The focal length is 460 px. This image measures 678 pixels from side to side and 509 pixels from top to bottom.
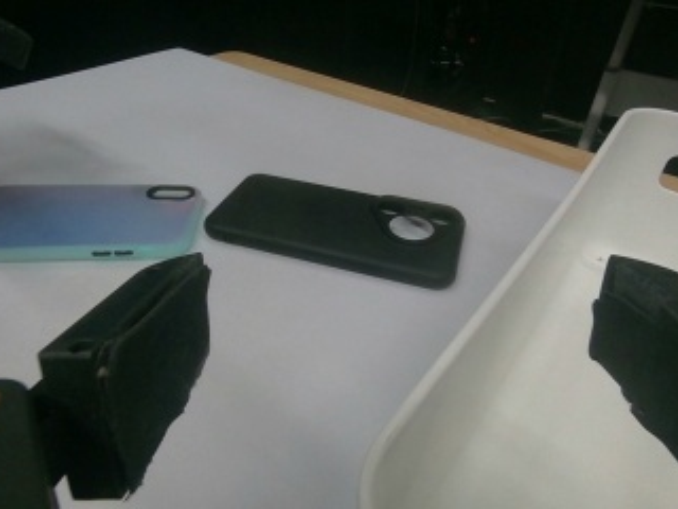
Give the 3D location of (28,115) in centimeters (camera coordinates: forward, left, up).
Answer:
(44.8, 29.9, 13.4)

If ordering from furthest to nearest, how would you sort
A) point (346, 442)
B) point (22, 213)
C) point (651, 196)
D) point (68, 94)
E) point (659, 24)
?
1. point (659, 24)
2. point (68, 94)
3. point (22, 213)
4. point (651, 196)
5. point (346, 442)

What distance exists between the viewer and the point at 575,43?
153.8 cm

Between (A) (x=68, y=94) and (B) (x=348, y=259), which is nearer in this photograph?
(B) (x=348, y=259)

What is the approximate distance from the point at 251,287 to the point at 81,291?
0.309 ft

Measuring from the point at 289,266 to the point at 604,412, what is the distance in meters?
0.182

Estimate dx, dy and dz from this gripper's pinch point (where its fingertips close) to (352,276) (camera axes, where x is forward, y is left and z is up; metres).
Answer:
(0.165, 0.004, -0.005)

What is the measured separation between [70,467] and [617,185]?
0.292 metres

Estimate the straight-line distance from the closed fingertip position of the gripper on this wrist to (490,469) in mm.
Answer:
116

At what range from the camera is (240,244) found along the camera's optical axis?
11.63 inches

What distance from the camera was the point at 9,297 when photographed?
256mm

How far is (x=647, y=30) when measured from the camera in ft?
4.740

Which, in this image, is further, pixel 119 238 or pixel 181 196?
pixel 181 196

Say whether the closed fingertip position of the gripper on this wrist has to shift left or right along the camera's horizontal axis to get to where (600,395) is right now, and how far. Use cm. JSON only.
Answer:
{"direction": "right", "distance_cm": 11.0}

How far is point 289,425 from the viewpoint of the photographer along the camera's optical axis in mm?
200

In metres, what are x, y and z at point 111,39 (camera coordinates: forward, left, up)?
(1.216, 0.597, 0.565)

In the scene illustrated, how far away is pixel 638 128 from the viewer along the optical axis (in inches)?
9.64

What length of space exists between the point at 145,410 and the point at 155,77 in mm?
559

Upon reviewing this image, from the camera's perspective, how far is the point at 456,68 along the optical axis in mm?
1811

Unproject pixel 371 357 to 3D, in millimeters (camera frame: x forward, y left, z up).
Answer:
(230, -17, -51)

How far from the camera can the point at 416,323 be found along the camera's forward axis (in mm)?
248

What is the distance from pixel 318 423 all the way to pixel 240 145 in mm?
280

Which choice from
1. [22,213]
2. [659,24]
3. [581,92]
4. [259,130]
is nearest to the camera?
[22,213]

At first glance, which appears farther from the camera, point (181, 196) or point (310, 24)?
point (310, 24)

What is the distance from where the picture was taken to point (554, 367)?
221 millimetres

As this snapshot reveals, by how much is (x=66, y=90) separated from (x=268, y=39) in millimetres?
1192

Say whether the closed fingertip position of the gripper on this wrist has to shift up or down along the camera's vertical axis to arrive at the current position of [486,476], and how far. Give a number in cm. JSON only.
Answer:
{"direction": "down", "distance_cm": 8.0}
